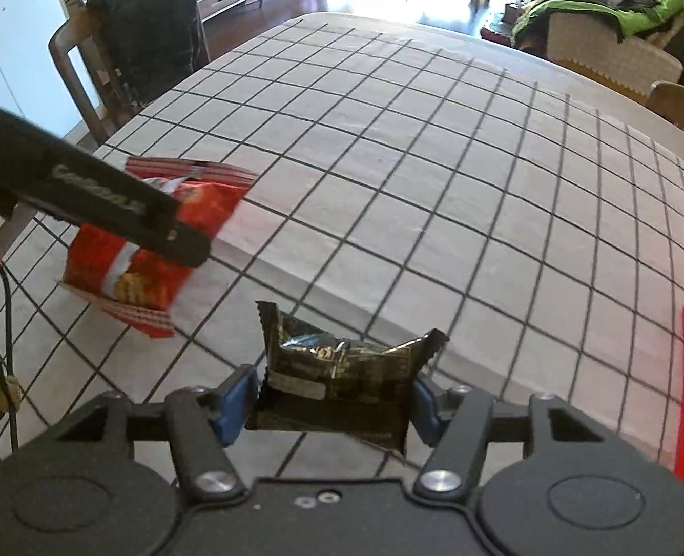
**Question:** Give me the range from the camera to pixel x=468, y=186.
**Answer:** 24.8 cm.

**Question:** Give me the range from the camera to pixel x=320, y=29.
**Answer:** 40.3 cm.

**Question:** Give me the range from the camera to the dark snack packet @ x=338, y=375.
**Answer:** 12.1 cm.

**Question:** Give me the range from the camera to pixel x=97, y=73.
**Answer:** 70.8 cm.

**Question:** Give me the range from the camera to pixel x=542, y=108.
**Answer:** 31.1 cm.

**Question:** Give me the range from the camera to pixel x=420, y=456.
**Answer:** 15.9 cm.

